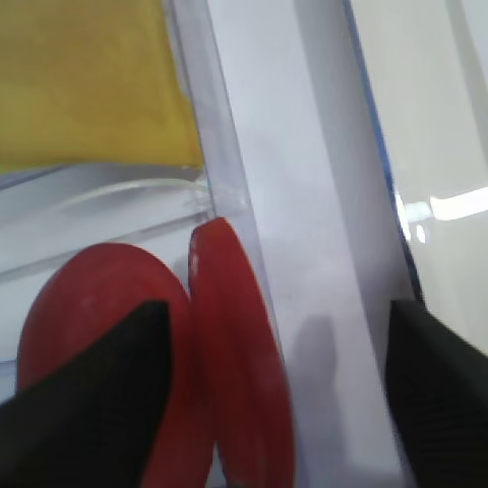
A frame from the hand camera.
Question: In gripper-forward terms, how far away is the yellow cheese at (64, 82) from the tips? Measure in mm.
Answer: Around 46 mm to go.

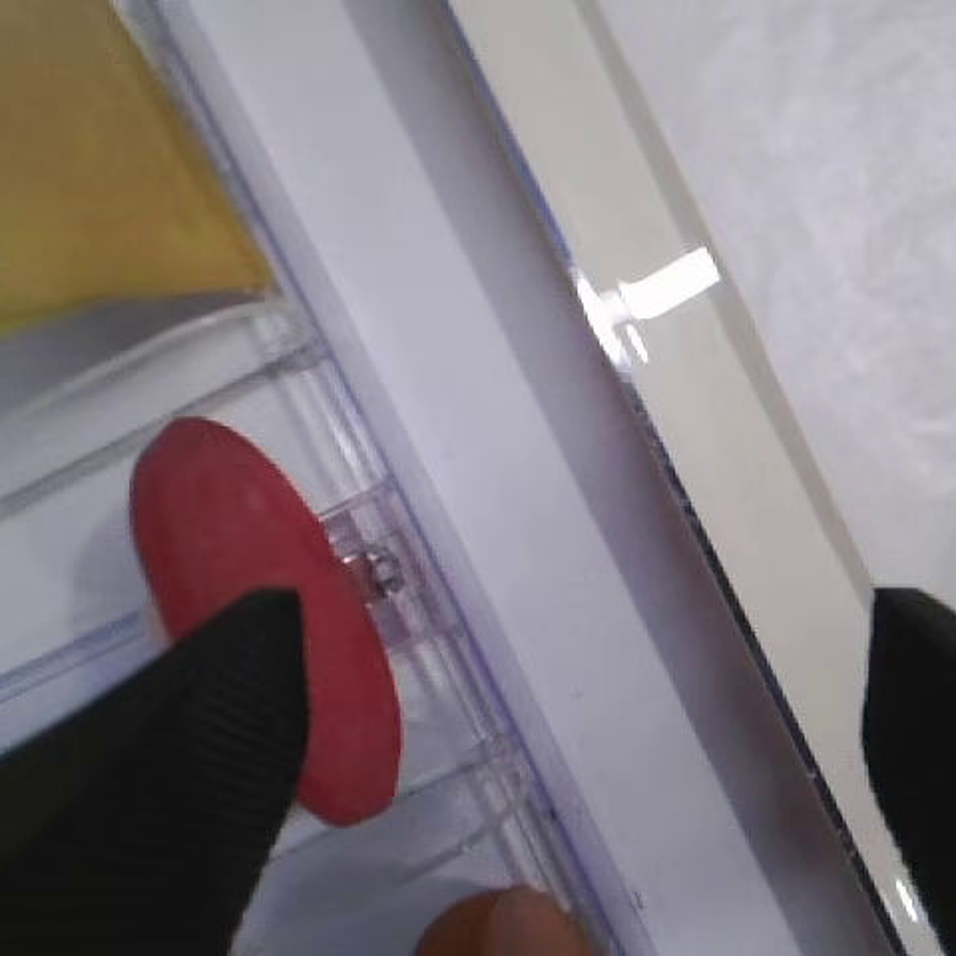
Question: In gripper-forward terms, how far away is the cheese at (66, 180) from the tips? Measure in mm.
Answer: Around 93 mm to go.

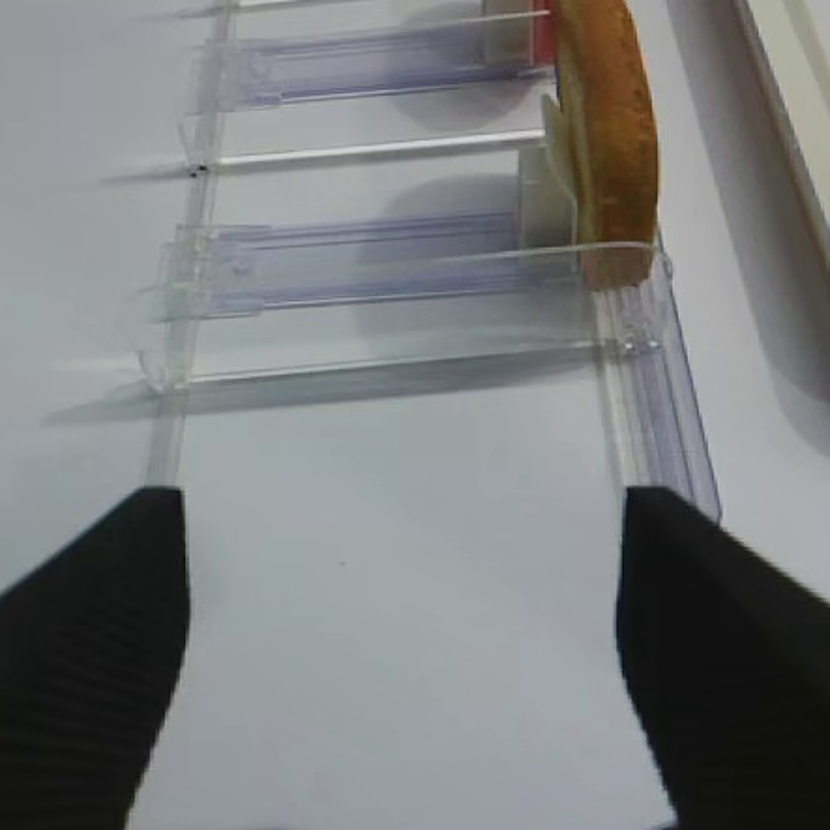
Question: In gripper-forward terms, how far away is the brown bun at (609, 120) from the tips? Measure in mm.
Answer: Around 161 mm to go.

